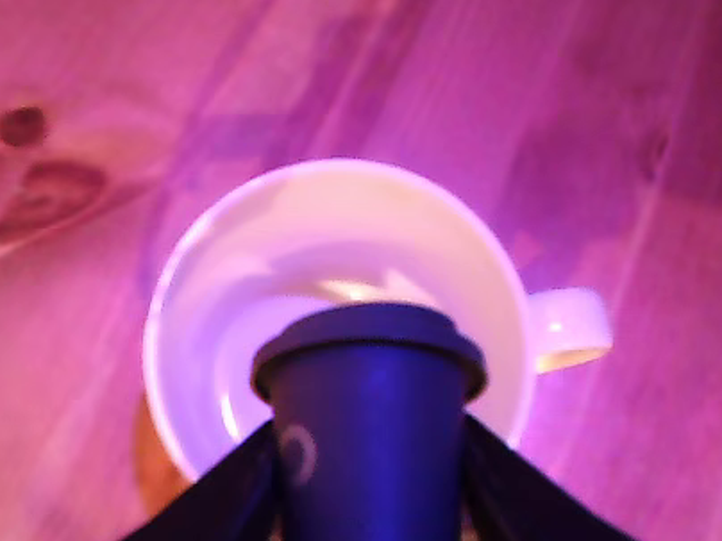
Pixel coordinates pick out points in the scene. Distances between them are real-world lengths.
The distance from the point at (93, 100) to the point at (315, 24) is 8.0cm.
From the viewpoint of this photo, the point at (717, 243) is 27.7cm away.
In the depth comparison of the point at (217, 477) and the point at (315, 24), the closer one is the point at (217, 477).
The point at (93, 100) has a depth from the camera of 26.1cm.
